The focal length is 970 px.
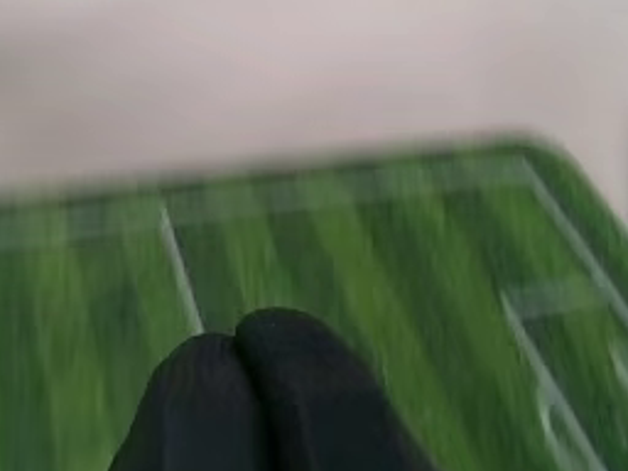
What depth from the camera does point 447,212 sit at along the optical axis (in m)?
0.263

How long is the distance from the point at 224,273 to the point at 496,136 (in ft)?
0.335

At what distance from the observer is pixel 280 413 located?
72 mm

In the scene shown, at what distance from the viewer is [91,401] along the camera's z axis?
20.4 centimetres

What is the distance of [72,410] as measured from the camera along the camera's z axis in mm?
201

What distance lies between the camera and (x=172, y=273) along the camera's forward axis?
9.23 inches

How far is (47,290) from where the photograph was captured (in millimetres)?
225

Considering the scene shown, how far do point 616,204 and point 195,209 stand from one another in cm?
11.6

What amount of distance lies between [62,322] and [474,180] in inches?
4.71

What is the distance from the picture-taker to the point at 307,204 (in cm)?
25.9

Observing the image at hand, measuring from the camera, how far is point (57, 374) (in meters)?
0.208

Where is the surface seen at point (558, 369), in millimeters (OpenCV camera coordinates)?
(55, 31, 227)

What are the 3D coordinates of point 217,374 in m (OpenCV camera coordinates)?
(-0.008, 0.011, 0.077)

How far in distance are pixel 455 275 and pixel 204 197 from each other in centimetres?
6.7

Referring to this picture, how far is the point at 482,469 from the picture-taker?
205mm

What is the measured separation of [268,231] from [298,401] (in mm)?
179

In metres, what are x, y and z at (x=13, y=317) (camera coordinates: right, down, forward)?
(-0.069, 0.019, 0.218)

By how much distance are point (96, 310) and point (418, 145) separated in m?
0.107
